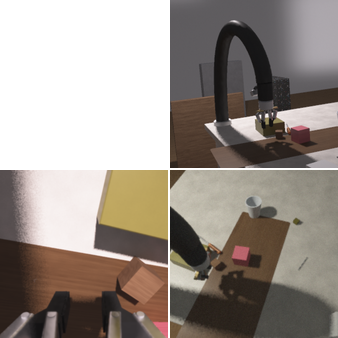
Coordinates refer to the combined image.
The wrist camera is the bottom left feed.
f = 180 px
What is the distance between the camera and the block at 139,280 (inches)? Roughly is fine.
6
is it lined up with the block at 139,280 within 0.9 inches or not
no
